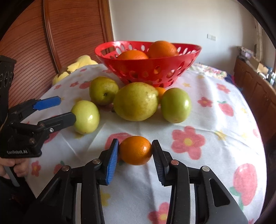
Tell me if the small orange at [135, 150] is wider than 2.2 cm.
Yes
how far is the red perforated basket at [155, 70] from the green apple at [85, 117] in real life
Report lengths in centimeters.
Approx. 12.6 cm
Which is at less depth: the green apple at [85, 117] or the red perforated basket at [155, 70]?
The green apple
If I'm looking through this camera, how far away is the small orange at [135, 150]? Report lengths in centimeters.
Approx. 10.1 cm
